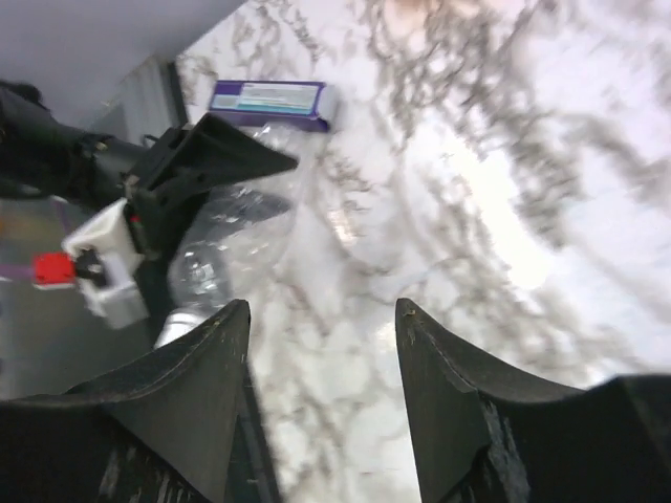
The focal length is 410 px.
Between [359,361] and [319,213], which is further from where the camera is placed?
[319,213]

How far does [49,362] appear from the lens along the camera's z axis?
27.28 inches

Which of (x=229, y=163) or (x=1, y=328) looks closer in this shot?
(x=229, y=163)

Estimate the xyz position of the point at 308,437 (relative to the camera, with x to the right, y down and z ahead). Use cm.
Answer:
(-3.4, 21.1, 47.0)

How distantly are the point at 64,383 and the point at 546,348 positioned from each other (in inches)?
28.14

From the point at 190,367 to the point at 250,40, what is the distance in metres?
0.65

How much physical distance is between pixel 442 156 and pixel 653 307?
0.24 metres

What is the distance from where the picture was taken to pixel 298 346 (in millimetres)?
496

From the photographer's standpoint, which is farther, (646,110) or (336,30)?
(336,30)

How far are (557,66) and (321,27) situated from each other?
0.31 meters

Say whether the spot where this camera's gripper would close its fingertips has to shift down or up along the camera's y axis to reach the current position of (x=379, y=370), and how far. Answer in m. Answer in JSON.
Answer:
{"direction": "down", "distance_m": 0.107}

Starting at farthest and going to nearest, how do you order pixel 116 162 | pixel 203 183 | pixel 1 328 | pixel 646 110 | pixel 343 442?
1. pixel 1 328
2. pixel 343 442
3. pixel 646 110
4. pixel 116 162
5. pixel 203 183

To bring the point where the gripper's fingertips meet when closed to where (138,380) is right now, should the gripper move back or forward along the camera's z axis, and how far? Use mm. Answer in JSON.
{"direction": "back", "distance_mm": 71}

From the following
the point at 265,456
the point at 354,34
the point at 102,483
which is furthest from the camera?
the point at 354,34

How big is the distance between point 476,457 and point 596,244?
1.274ft

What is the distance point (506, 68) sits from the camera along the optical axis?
444 millimetres

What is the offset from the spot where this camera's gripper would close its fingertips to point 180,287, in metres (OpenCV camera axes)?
(-0.099, 0.003, 0.125)

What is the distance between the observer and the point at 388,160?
487 millimetres

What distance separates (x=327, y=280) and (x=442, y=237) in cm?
14.4

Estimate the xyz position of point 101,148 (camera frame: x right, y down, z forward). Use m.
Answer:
(-0.186, -0.083, 0.320)

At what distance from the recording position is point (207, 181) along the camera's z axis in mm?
298

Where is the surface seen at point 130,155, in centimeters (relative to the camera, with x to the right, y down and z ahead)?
(-16.4, -7.7, 32.2)

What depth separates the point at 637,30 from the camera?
396 mm

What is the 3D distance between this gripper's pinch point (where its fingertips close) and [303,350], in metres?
0.36

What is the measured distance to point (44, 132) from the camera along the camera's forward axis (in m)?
0.29

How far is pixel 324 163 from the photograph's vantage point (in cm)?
52.5

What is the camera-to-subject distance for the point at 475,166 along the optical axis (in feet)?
1.45
